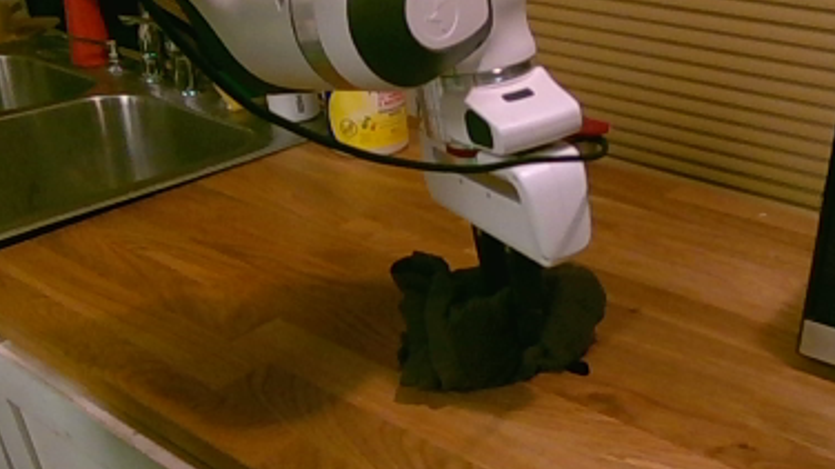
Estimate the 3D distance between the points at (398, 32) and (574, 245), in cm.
17.6
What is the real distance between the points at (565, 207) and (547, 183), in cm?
2.0
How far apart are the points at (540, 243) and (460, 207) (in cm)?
13.1
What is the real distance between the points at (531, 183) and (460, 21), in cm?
10.6
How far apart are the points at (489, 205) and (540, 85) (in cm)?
9.3
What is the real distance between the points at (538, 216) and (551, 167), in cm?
3.2
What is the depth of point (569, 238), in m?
0.573
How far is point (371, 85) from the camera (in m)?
0.514
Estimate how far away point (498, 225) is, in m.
0.625
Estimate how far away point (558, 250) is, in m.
0.572
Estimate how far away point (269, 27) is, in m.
0.512
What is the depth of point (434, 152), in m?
0.691
